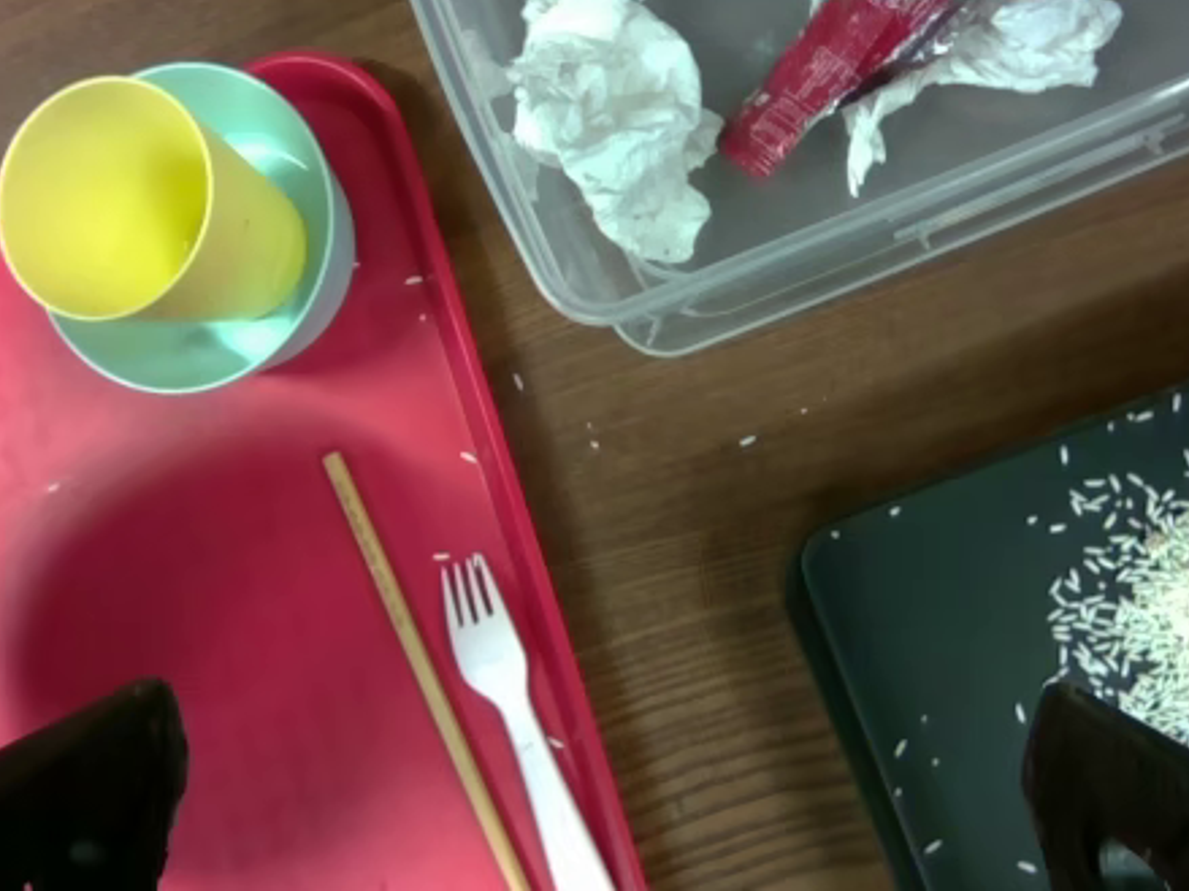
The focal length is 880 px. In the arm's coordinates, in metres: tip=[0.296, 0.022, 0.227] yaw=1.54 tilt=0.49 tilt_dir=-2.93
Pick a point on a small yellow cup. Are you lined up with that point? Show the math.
Small yellow cup: at (153, 231)
Spot straight below the gripper: (687, 526)
Gap right in the picture ≈ -0.188 m
Gap up in the picture ≈ 0.104 m
Picture right, in the arm's axes = (cos(yaw), sin(yaw)) = (cos(1.54), sin(1.54)) = (0.031, 1.000)
Picture up, in the arm's axes = (-sin(yaw), cos(yaw)) = (-1.000, 0.031)
Move = gap right × picture right + gap up × picture up = -0.188 × (0.031, 1.000) + 0.104 × (-1.000, 0.031) = (-0.110, -0.185) m
New position = tip + move = (0.296, 0.022) + (-0.110, -0.185) = (0.186, -0.163) m
Distance to move = √((-0.110)² + (-0.185)²) = 0.215 m
Lined up (within 0.02 m)? 0.215 ≥ 0.02, so no
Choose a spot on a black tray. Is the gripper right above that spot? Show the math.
Black tray: at (922, 580)
Spot straight below the gripper: (687, 526)
Gap right in the picture ≈ 0.084 m
Gap up in the picture ≈ -0.017 m
Picture right, in the arm's axes = (cos(yaw), sin(yaw)) = (cos(1.54), sin(1.54)) = (0.031, 1.000)
Picture up, in the arm's axes = (-sin(yaw), cos(yaw)) = (-1.000, 0.031)
Move = gap right × picture right + gap up × picture up = 0.084 × (0.031, 1.000) + (-0.017) × (-1.000, 0.031) = (0.020, 0.083) m
New position = tip + move = (0.296, 0.022) + (0.020, 0.083) = (0.316, 0.105) m
Distance to move = √(0.020² + 0.083²) = 0.085 m
Lined up (within 0.02 m)? 0.085 ≥ 0.02, so no
